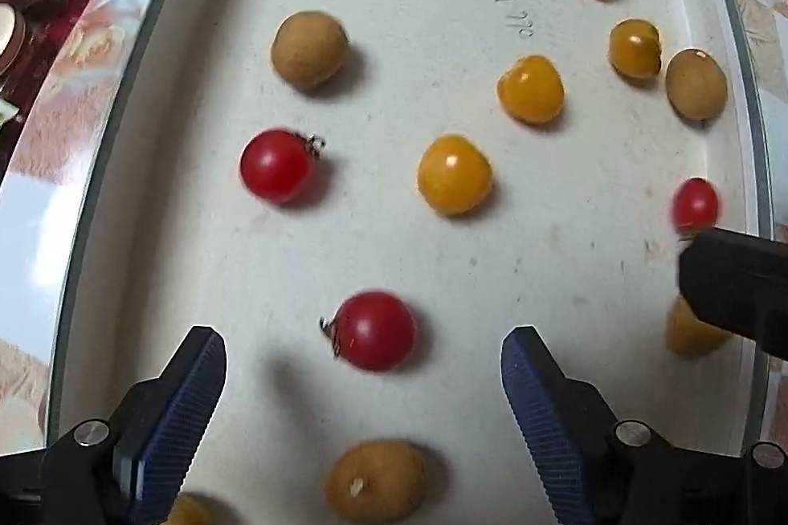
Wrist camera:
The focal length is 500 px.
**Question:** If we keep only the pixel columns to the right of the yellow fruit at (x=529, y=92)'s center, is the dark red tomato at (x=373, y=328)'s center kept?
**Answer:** no

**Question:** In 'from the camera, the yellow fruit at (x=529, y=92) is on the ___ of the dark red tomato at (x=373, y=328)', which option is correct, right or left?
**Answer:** right

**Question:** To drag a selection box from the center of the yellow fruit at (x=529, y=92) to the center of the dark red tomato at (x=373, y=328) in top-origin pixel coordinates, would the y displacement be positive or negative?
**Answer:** positive

